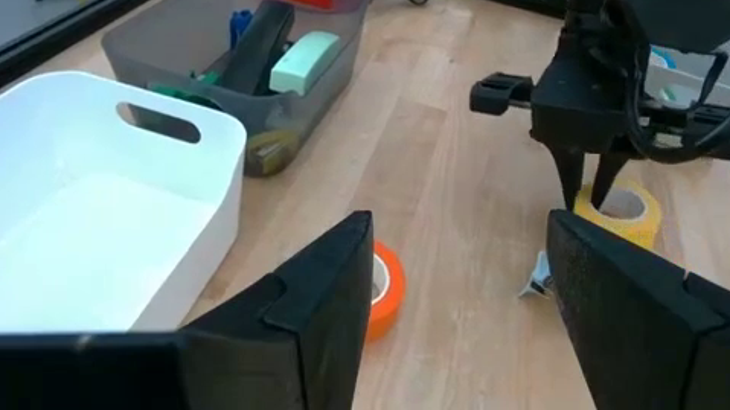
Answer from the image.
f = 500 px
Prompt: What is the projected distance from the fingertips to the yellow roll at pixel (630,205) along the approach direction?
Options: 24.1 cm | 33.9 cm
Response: 24.1 cm

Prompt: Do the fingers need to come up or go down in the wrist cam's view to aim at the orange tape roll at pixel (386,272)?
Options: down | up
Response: down

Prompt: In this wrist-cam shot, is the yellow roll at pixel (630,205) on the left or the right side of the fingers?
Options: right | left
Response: right

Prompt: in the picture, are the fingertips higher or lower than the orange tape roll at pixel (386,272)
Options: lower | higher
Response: higher

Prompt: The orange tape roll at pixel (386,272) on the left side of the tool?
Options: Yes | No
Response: Yes

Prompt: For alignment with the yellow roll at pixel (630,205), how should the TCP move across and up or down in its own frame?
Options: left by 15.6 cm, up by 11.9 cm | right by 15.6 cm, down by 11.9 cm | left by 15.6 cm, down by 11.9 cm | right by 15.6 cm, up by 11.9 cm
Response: right by 15.6 cm, down by 11.9 cm

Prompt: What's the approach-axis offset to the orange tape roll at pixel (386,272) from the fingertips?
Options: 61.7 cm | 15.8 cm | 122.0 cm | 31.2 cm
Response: 15.8 cm

